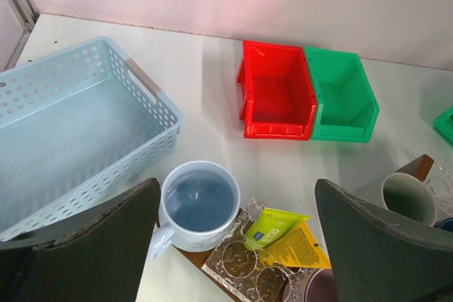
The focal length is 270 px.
[INFO] approach-axis distance from the jaw tips to the lime green toothpaste tube: 38 mm
[INFO] the perforated pale blue basket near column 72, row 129 offset from gripper (L/R): left 270 mm
[INFO] the lime green toothpaste tube side relative to gripper (left/right): right
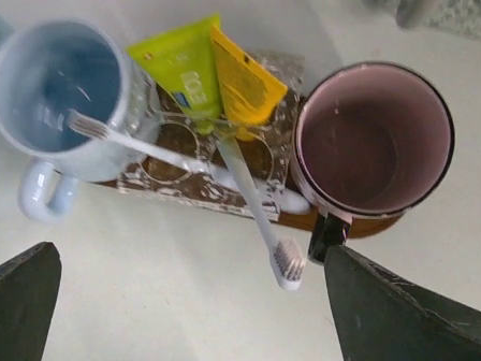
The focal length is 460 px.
[INFO] approach-axis distance from the jaw tips to the light blue mug near column 61, row 69: 215 mm
[INFO] the pink mug near column 375, row 132 offset from gripper (L/R): right 134 mm
[INFO] the light blue mug near column 61, row 69 side relative to gripper (left/right): left
